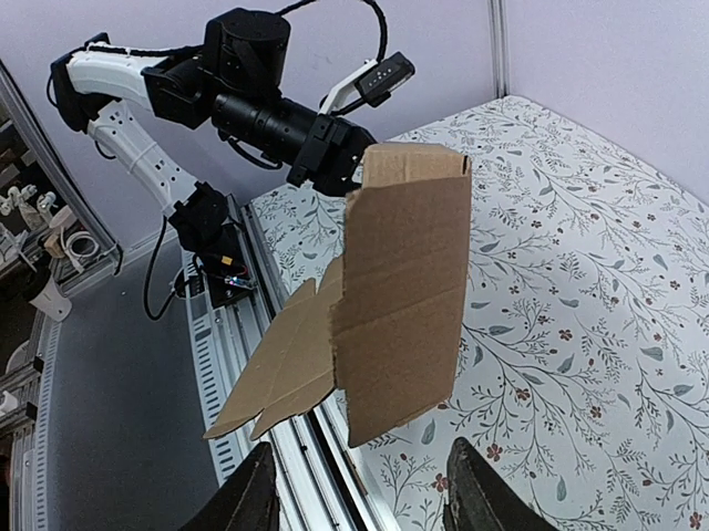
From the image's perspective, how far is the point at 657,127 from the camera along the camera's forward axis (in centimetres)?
51.8

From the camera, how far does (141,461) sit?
402mm

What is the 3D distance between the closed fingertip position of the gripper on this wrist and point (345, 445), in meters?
0.325

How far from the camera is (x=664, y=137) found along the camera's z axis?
51.3 centimetres

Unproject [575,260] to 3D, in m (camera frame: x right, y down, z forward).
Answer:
(0.310, -0.004, 0.474)

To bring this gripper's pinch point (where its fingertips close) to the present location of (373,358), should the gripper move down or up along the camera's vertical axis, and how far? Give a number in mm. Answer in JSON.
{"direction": "up", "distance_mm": 24}

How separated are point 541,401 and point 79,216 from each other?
0.861 m

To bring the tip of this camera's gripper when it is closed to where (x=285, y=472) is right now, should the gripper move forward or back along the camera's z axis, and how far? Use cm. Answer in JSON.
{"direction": "back", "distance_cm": 1.8}

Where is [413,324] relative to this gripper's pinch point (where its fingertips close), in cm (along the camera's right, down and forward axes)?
(1.6, -3.4, 2.0)

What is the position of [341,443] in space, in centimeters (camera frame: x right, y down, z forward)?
(-1.6, 19.8, 38.4)

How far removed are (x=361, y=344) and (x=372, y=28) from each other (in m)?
0.764

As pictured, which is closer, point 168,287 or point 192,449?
point 192,449

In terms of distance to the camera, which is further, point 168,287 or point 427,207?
point 168,287

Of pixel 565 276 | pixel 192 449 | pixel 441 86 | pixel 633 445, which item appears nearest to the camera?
pixel 633 445

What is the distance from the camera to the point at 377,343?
108 mm

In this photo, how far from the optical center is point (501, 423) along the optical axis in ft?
1.176

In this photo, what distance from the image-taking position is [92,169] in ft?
2.011

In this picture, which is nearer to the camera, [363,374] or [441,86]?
[363,374]

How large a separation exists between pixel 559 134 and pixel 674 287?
0.422m

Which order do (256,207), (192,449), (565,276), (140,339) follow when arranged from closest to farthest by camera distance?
(192,449), (565,276), (140,339), (256,207)

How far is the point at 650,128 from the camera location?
533mm

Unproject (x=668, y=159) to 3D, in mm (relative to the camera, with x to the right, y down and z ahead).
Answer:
(589, -195, 525)

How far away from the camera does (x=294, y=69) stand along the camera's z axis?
67.1 centimetres

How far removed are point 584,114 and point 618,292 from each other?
1.558 feet

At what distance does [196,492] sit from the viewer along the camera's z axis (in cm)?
36.5

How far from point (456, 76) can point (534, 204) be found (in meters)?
0.444
